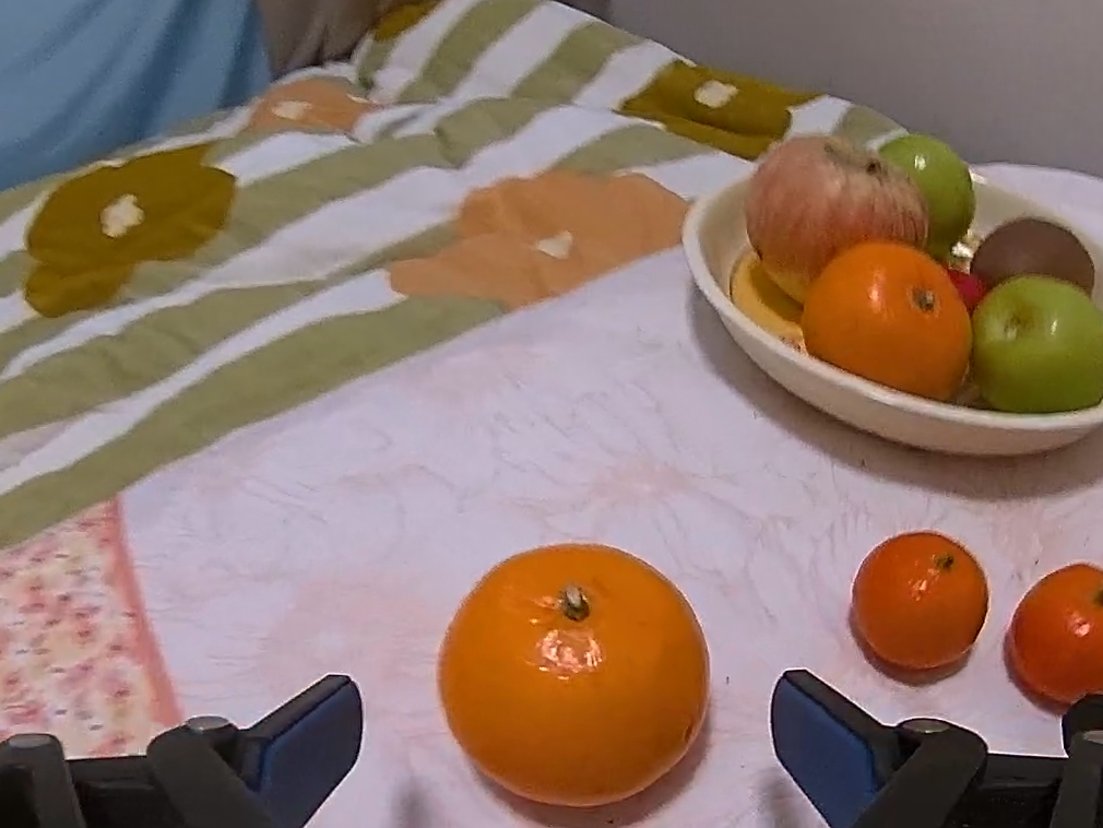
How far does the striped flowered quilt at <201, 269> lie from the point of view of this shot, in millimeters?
About 691 mm.

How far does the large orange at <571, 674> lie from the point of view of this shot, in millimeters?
About 162 mm.

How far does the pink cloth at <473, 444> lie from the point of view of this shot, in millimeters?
About 273 mm.

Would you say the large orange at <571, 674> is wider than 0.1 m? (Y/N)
N

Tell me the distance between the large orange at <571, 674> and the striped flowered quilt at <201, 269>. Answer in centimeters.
It's about 68.2 cm.

